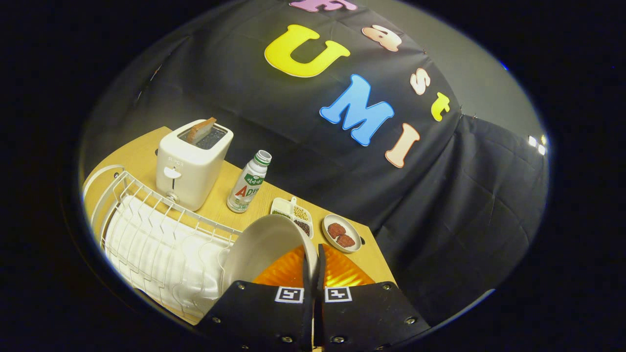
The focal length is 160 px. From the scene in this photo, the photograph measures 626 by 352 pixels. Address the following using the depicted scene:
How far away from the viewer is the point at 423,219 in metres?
0.877

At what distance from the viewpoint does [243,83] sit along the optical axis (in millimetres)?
450

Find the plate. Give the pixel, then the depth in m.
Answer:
[266,247], 0.190 m

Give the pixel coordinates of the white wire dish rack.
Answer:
[146, 225]

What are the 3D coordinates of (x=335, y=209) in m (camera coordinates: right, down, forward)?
(0.105, 0.188, 0.938)

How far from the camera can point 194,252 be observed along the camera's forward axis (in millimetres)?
201

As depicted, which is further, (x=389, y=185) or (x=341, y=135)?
(x=389, y=185)

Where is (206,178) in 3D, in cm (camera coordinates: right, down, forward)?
(-20.8, -0.9, 24.7)

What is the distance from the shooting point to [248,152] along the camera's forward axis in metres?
0.630

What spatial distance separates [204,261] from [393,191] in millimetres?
1055

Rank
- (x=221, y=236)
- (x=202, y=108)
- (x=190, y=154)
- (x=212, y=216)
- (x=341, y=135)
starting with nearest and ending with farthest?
(x=190, y=154) → (x=221, y=236) → (x=212, y=216) → (x=202, y=108) → (x=341, y=135)

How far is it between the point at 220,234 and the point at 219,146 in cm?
20.9

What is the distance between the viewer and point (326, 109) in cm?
62.4

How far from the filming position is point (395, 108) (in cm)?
70.5

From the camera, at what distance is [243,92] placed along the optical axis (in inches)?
18.58

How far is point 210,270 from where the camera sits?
7.55 inches

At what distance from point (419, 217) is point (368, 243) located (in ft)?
1.752

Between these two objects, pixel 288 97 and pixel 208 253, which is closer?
pixel 208 253

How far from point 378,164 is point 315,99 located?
52.3cm
